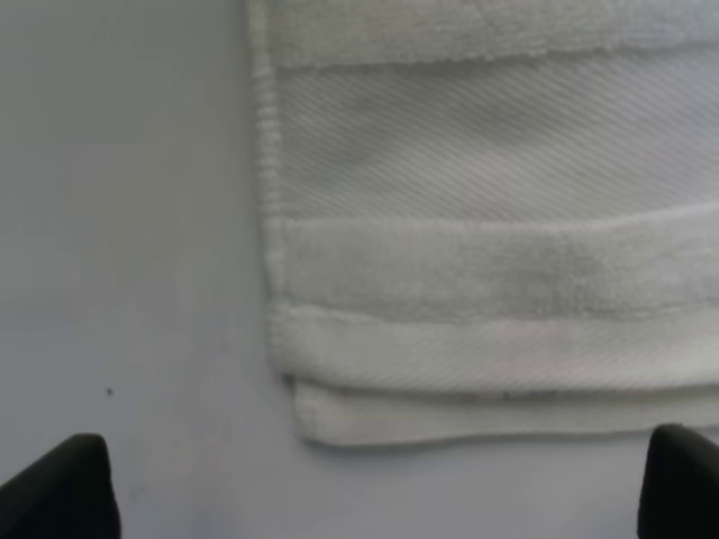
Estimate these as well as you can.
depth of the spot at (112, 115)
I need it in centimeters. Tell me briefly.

The spot at (112, 115) lies at roughly 15.3 cm from the camera.

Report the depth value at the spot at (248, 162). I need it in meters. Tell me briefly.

In this image, the depth of the spot at (248, 162) is roughly 0.153 m.

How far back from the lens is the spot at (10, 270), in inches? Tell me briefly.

Measured from the camera, the spot at (10, 270) is 6.6 in away.

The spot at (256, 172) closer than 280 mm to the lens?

Yes.

